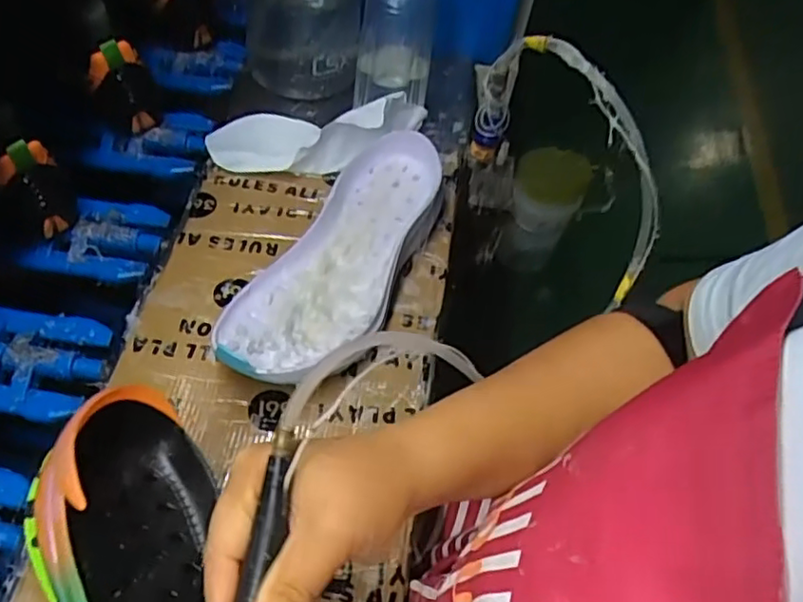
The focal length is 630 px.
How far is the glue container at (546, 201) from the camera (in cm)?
71.5
